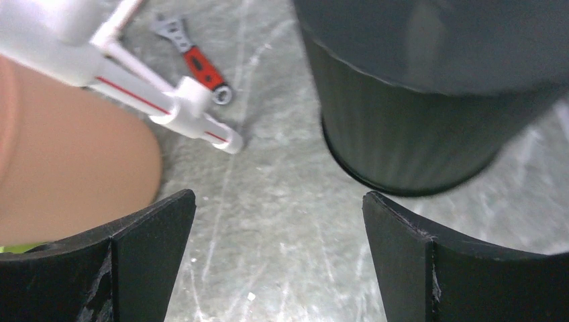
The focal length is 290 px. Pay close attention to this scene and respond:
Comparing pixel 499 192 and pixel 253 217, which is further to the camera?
pixel 253 217

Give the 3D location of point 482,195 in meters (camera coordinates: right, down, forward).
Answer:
(0.235, 0.044, 0.352)

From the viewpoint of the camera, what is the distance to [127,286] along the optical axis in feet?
0.293

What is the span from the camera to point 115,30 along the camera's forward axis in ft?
1.812

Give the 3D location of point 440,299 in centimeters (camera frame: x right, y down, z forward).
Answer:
(3.9, 3.6, 7.4)

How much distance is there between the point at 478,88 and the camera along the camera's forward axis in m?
0.133

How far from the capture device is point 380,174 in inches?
12.10

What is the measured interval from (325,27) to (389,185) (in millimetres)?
232

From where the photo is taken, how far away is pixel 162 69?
52.6 cm

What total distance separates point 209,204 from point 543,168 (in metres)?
0.442

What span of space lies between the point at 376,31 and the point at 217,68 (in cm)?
39.3

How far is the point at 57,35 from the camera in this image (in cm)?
16.8

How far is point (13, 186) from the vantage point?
271 mm

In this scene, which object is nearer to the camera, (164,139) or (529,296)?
(529,296)

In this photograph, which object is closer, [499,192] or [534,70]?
[534,70]

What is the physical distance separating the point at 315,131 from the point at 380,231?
12.27 inches

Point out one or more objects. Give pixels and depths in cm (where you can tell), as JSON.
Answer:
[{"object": "white pipe", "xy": [191, 100], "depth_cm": 29.9}, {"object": "black bin", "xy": [416, 121]}, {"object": "wrench", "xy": [200, 67], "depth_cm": 48.5}]

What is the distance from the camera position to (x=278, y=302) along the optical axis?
1.297ft
